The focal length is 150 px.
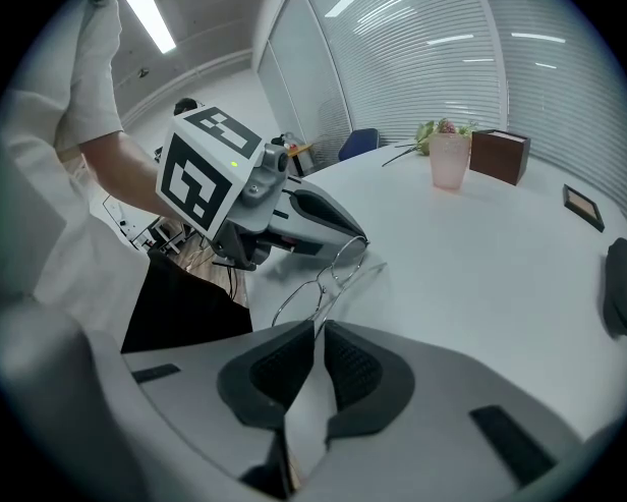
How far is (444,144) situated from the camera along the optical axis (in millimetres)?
180

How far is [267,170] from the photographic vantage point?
0.393 feet

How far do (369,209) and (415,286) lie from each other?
0.172 metres

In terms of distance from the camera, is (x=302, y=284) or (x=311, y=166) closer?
(x=302, y=284)

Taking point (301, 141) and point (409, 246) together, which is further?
point (301, 141)

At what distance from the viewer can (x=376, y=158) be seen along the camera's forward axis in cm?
49.3

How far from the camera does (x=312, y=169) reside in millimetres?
2230

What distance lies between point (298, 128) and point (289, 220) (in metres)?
2.514

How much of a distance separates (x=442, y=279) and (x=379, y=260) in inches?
3.01

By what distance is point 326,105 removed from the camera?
1160 millimetres

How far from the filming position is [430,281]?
13.9 cm

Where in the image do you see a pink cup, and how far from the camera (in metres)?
(447, 161), 0.195 metres

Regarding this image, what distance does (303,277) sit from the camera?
8.17 inches

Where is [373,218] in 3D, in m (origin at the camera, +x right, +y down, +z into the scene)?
(0.100, -0.055, 0.247)

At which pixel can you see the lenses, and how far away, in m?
(315, 286), 0.189 m

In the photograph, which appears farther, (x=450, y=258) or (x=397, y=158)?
(x=397, y=158)

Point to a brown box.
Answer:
(499, 154)

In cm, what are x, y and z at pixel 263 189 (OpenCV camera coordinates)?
(-4.0, -4.8, 11.4)

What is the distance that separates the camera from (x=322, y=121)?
1.380 meters

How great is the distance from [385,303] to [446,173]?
26.8 centimetres
